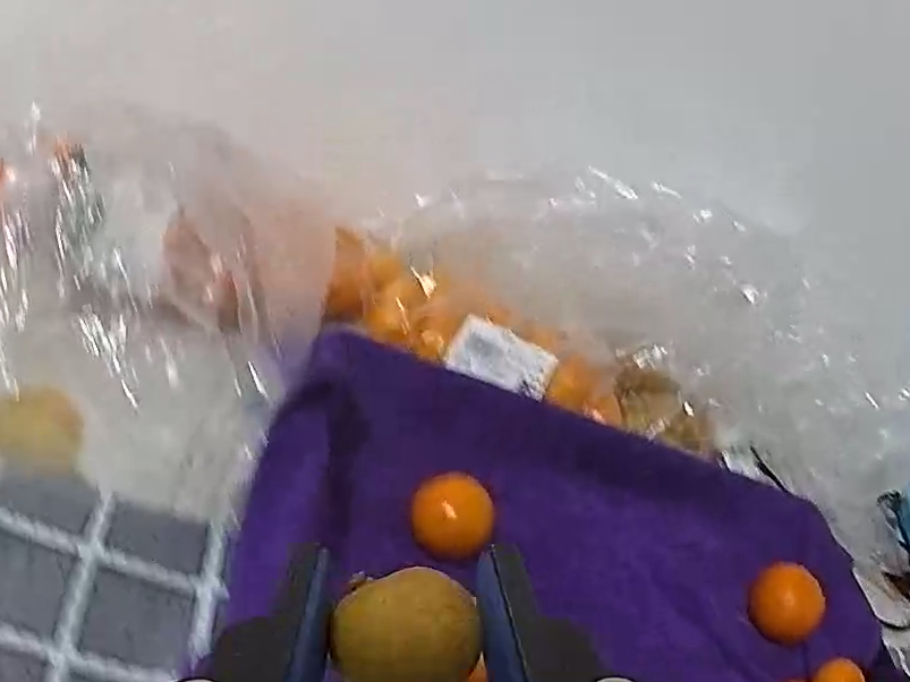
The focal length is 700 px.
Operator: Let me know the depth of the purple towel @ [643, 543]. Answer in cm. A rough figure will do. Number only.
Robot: 34
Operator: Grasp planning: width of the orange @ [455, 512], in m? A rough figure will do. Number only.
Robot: 0.03
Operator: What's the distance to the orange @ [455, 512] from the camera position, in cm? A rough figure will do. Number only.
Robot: 27
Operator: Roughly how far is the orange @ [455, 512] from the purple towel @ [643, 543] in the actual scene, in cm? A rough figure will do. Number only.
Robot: 13
